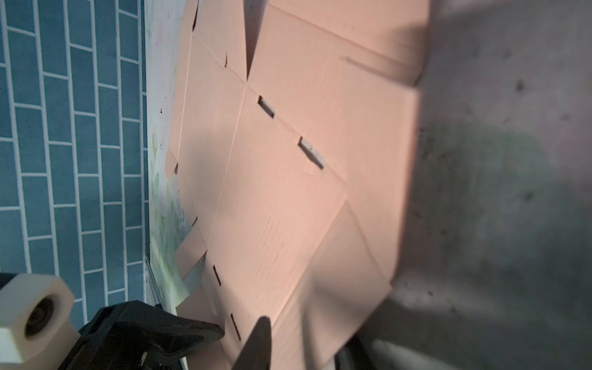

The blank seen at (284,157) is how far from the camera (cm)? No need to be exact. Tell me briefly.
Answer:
About 11 centimetres.
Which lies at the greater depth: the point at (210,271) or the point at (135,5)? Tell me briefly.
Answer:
That's the point at (135,5).
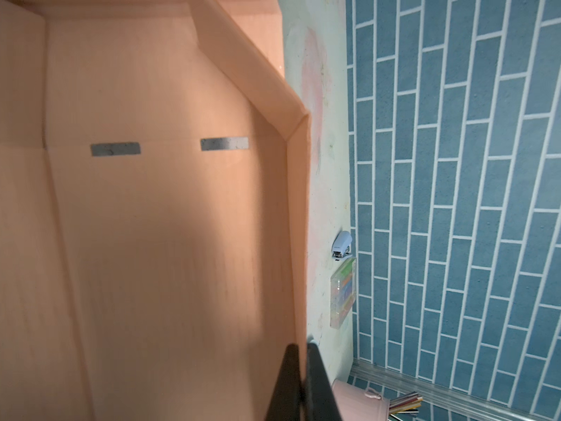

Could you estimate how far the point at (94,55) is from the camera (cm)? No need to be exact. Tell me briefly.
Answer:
I'd say 11 centimetres.
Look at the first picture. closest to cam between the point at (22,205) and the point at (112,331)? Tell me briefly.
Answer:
Looks like the point at (112,331).
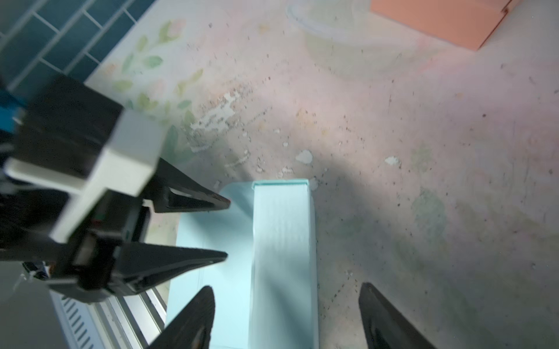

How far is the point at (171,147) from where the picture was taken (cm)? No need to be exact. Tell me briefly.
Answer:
Estimated at 31 centimetres.
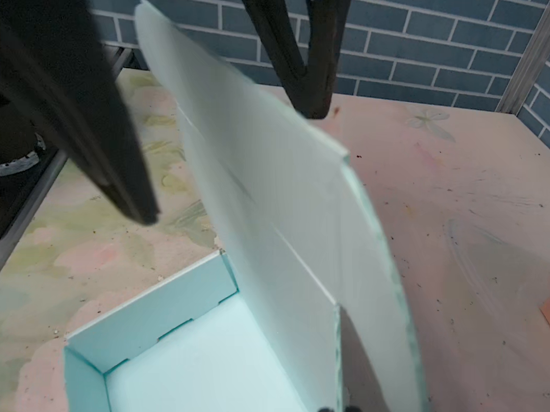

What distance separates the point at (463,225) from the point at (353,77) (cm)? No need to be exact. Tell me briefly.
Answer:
The distance is about 39 centimetres.
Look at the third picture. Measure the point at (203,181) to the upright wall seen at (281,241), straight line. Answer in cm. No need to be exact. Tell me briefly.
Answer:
Straight line: 19 centimetres.
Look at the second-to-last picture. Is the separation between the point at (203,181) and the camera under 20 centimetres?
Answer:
No.
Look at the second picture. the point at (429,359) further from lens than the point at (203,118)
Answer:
Yes.
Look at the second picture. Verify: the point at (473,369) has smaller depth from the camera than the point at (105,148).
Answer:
No.
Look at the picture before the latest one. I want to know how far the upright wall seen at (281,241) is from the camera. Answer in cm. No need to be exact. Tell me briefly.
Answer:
13 centimetres, roughly.
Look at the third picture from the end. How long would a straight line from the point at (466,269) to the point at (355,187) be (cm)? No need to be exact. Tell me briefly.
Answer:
About 30 centimetres.
